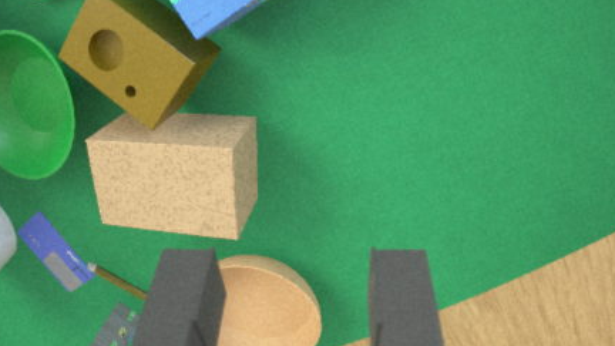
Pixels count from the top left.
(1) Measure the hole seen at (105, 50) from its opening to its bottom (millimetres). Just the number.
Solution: 9
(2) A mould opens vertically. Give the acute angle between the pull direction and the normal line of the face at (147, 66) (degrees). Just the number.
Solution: 0
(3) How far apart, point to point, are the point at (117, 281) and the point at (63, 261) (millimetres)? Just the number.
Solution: 69
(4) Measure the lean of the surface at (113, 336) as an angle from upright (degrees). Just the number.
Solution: 0
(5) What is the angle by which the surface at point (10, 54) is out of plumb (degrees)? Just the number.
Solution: 48
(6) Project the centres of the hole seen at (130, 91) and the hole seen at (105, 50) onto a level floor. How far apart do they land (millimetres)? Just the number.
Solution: 31
